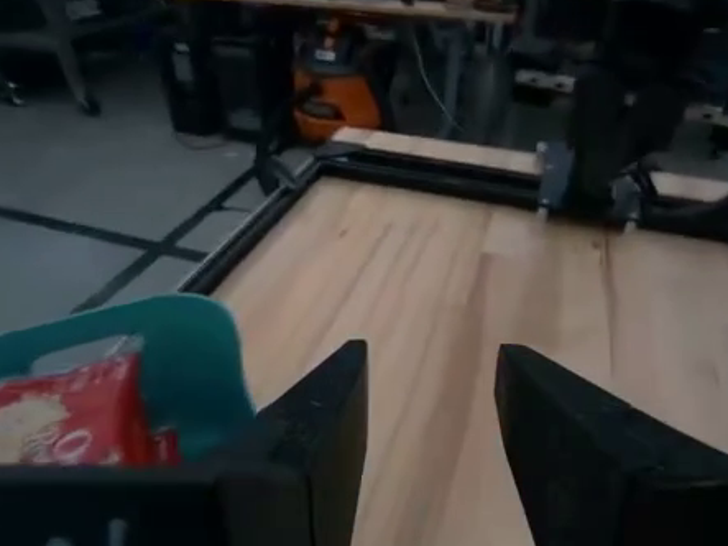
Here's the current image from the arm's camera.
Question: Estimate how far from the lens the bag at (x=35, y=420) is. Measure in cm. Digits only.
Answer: 26.8

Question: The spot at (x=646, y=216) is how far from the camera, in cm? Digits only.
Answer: 63.7

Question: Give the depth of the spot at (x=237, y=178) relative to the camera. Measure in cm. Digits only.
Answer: 253.5

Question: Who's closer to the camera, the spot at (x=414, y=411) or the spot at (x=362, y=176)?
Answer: spot at (x=414, y=411)

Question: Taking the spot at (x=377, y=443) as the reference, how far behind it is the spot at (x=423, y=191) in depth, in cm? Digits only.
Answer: 32.9

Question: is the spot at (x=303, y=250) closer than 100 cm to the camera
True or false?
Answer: true

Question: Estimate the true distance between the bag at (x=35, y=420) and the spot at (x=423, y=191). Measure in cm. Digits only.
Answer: 54.2

